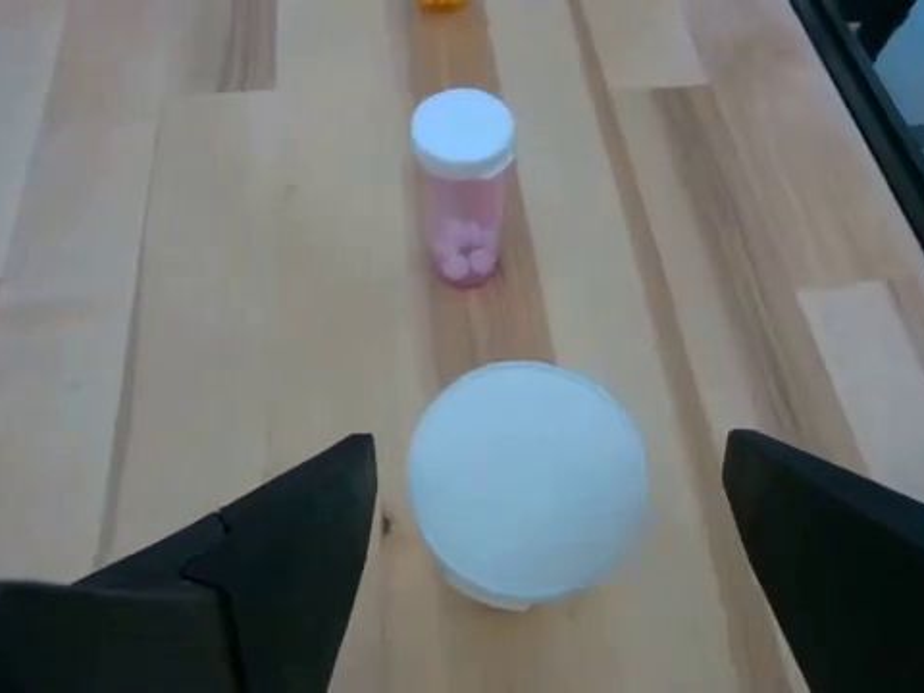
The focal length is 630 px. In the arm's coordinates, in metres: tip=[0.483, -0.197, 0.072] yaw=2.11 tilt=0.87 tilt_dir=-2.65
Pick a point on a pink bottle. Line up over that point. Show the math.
Pink bottle: pixel (462, 128)
Where the gripper would land: (547, 469)
Error right in the image ≈ -0.017 m
Error up in the image ≈ 0.091 m
Image right, in the arm's axes = (cos(yaw), sin(yaw)) = (cos(2.11), sin(2.11)) = (-0.513, 0.858)
Image up, in the arm's axes = (-sin(yaw), cos(yaw)) = (-0.858, -0.513)
Move = error right × image right + error up × image up = -0.017 × (-0.513, 0.858) + 0.091 × (-0.858, -0.513) = (-0.069, -0.061) m
Target = tip + move = (0.483, -0.197) + (-0.069, -0.061) = (0.414, -0.258) m
Length of the move = √((-0.069)² + (-0.061)²) = 0.092 m
Already lined up (within 0.02 m)? 0.092 ≥ 0.02, so no
